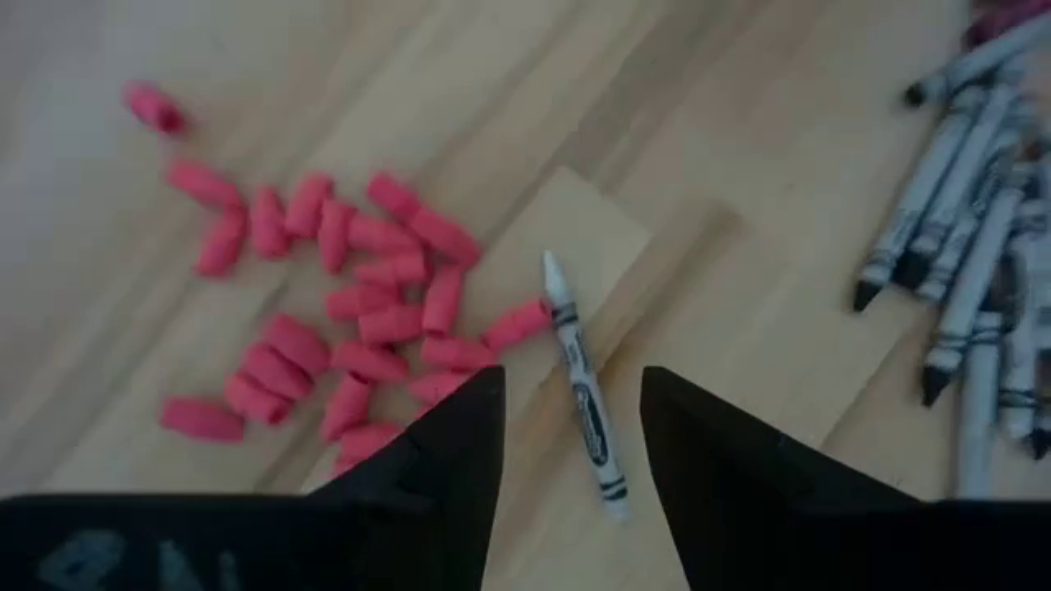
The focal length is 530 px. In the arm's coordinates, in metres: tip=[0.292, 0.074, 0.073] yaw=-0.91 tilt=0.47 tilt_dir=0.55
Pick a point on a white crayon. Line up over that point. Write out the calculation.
White crayon: pixel (1020, 245)
Going straight down, the gripper lands at: (547, 381)
Offset right in the picture ~ 0.167 m
Offset up in the picture ~ 0.047 m
Picture right, in the arm's axes = (cos(yaw), sin(yaw)) = (cos(-0.91), sin(-0.91)) = (0.614, -0.790)
Picture up, in the arm's axes = (-sin(yaw), cos(yaw)) = (0.790, 0.614)
Move = offset right * picture right + offset up * picture up = 0.167 * (0.614, -0.790) + 0.047 * (0.790, 0.614) = (0.140, -0.103) m
Target = tip + move = (0.292, 0.074) + (0.140, -0.103) = (0.432, -0.029) m
Length of the move = sqrt(0.140**2 + (-0.103)**2) = 0.174 m
Lined up before moving (within 0.02 m)? 0.174 >= 0.02, so no
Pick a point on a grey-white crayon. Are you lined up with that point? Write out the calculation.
Grey-white crayon: pixel (943, 360)
Going straight down, the gripper lands at: (547, 381)
Offset right in the picture ~ 0.137 m
Offset up in the picture ~ 0.006 m
Picture right, in the arm's axes = (cos(yaw), sin(yaw)) = (cos(-0.91), sin(-0.91)) = (0.614, -0.790)
Picture up, in the arm's axes = (-sin(yaw), cos(yaw)) = (0.790, 0.614)
Move = offset right * picture right + offset up * picture up = 0.137 * (0.614, -0.790) + 0.006 * (0.790, 0.614) = (0.089, -0.105) m
Target = tip + move = (0.292, 0.074) + (0.089, -0.105) = (0.381, -0.031) m
Length of the move = sqrt(0.089**2 + (-0.105)**2) = 0.138 m
Lined up (within 0.02 m)? 0.138 >= 0.02, so no
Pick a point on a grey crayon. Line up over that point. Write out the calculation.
Grey crayon: pixel (950, 133)
Going straight down, the gripper lands at: (547, 381)
Offset right in the picture ~ 0.142 m
Offset up in the picture ~ 0.086 m
Picture right, in the arm's axes = (cos(yaw), sin(yaw)) = (cos(-0.91), sin(-0.91)) = (0.614, -0.790)
Picture up, in the arm's axes = (-sin(yaw), cos(yaw)) = (0.790, 0.614)
Move = offset right * picture right + offset up * picture up = 0.142 * (0.614, -0.790) + 0.086 * (0.790, 0.614) = (0.155, -0.059) m
Target = tip + move = (0.292, 0.074) + (0.155, -0.059) = (0.447, 0.015) m
Length of the move = sqrt(0.155**2 + (-0.059)**2) = 0.166 m
Lined up before moving (within 0.02 m)? 0.166 >= 0.02, so no
